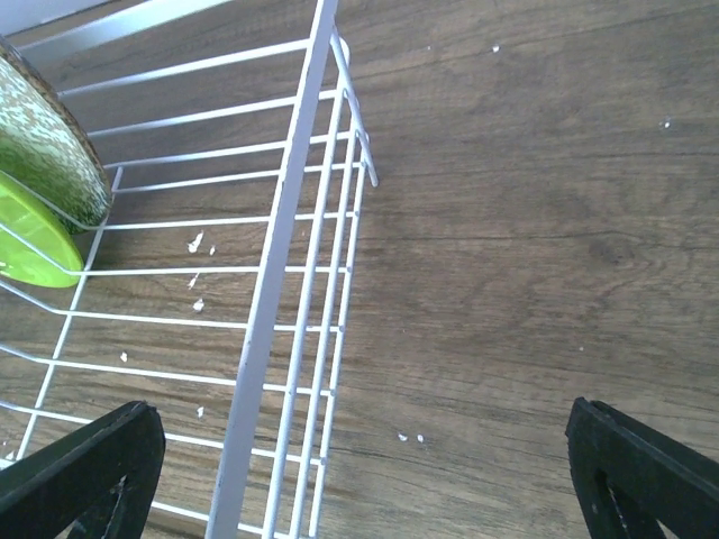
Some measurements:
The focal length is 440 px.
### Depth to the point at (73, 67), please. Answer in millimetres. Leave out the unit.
449

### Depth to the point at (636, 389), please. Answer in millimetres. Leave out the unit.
176

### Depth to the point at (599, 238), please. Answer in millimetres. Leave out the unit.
202

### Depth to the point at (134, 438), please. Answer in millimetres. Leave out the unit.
84

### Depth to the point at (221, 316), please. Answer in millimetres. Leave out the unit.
266

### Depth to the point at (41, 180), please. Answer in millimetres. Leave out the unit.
267

